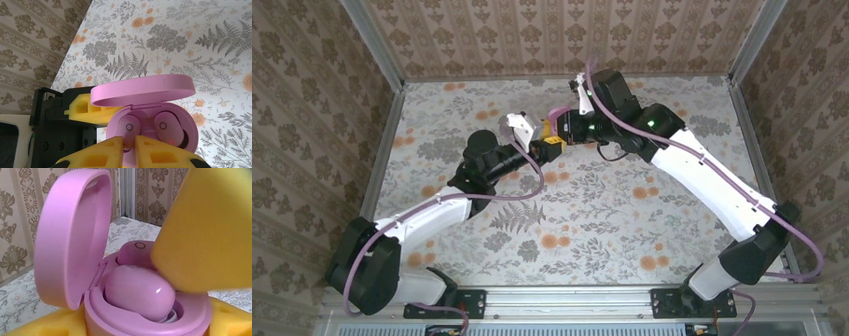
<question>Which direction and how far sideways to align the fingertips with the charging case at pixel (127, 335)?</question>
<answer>0.5 centimeters to the left</answer>
